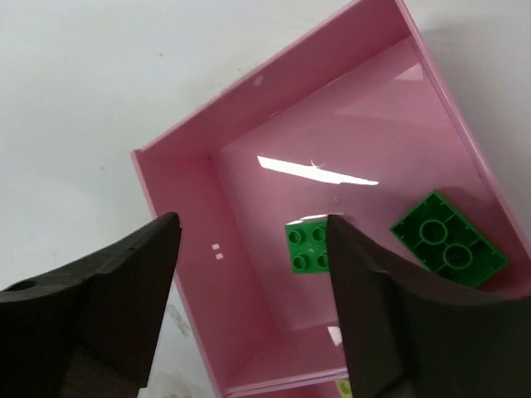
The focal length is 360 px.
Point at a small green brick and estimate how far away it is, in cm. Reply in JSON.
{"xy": [436, 233], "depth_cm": 18.6}
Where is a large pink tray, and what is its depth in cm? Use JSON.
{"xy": [352, 111], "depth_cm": 22.4}
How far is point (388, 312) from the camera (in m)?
0.074
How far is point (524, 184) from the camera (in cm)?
18.6
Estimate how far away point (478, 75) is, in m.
0.194
